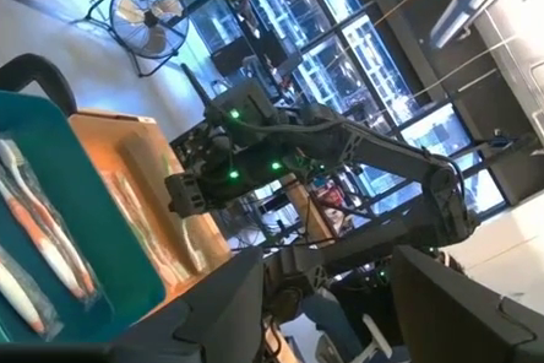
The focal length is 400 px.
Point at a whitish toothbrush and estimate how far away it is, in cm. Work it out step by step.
Pixel: (10, 153)
Edges: (1, 140), (95, 290)
Size in the image = √((95 − 1)² + (290 − 140)²) = 177 px
True size ≈ 18.3 cm
Distance = focal length × true size ÷ size in the image = 400 × 18.3 ÷ 177 = 41.4 cm
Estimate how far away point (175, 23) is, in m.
3.10
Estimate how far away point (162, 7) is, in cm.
302.7
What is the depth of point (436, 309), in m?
0.08
